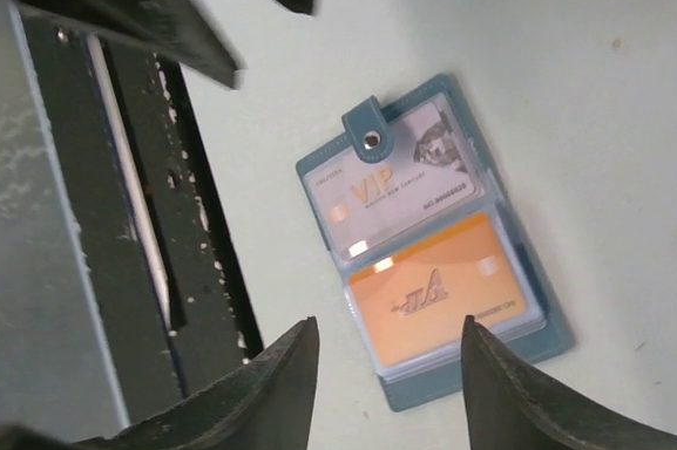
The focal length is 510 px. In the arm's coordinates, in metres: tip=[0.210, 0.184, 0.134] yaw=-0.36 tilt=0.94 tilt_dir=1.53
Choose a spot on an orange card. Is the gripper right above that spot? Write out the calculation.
Orange card: at (438, 298)
Where the gripper would land: (480, 304)
Error right in the picture ≈ -0.022 m
Error up in the picture ≈ 0.004 m
Picture right, in the arm's axes = (cos(yaw), sin(yaw)) = (cos(-0.36), sin(-0.36)) = (0.936, -0.352)
Picture up, in the arm's axes = (-sin(yaw), cos(yaw)) = (0.352, 0.936)
Move = error right · picture right + error up · picture up = -0.022 · (0.936, -0.352) + 0.004 · (0.352, 0.936) = (-0.019, 0.011) m
New position = tip + move = (0.210, 0.184) + (-0.019, 0.011) = (0.191, 0.195) m
Distance to move = √((-0.019)² + 0.011²) = 0.022 m
Lined up (within 0.02 m)? 0.022 ≥ 0.02, so no
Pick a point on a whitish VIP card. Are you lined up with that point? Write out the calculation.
Whitish VIP card: at (397, 186)
Where the gripper would land: (480, 304)
Error right in the picture ≈ -0.048 m
Error up in the picture ≈ 0.063 m
Picture right, in the arm's axes = (cos(yaw), sin(yaw)) = (cos(-0.36), sin(-0.36)) = (0.936, -0.352)
Picture up, in the arm's axes = (-sin(yaw), cos(yaw)) = (0.352, 0.936)
Move = error right · picture right + error up · picture up = -0.048 · (0.936, -0.352) + 0.063 · (0.352, 0.936) = (-0.023, 0.076) m
New position = tip + move = (0.210, 0.184) + (-0.023, 0.076) = (0.187, 0.260) m
Distance to move = √((-0.023)² + 0.076²) = 0.079 m
Lined up (within 0.02 m)? 0.079 ≥ 0.02, so no
